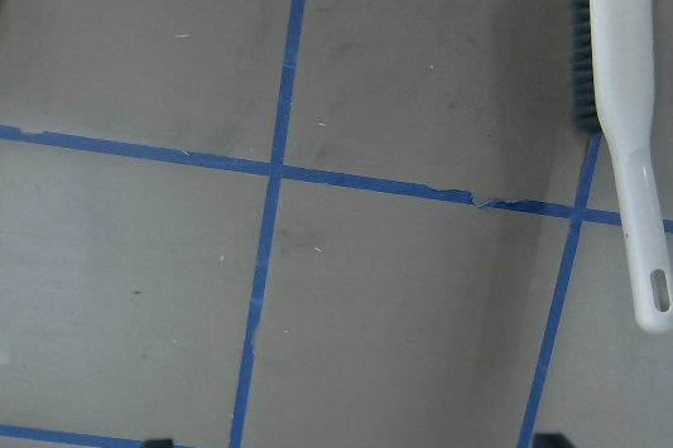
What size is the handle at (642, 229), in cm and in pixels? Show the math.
Real size ≈ 12.1 cm
Edge pixels: (629, 151), (659, 332)
Size in the image = √((659 - 629)² + (332 - 151)²) = 183 px
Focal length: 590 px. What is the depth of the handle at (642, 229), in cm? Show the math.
Distance = focal length × real size / size in the image = 590 × 12.1 / 183 = 39.0 cm
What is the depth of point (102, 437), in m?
0.478
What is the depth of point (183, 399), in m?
0.474
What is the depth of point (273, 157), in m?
0.440
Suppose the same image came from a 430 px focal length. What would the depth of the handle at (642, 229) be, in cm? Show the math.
Distance = focal length × real size / size in the image = 430 × 12.1 / 183 = 28.4 cm
